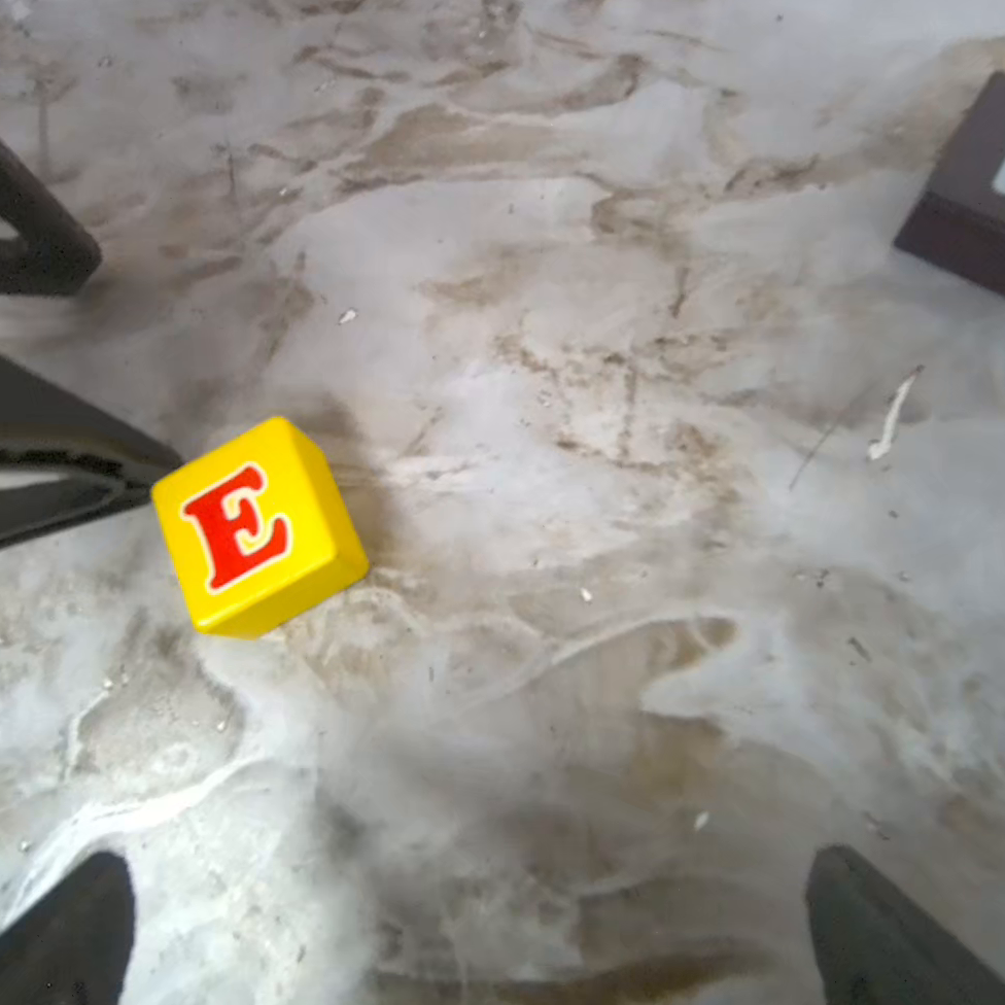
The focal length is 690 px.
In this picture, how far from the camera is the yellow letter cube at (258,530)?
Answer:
12.3 centimeters
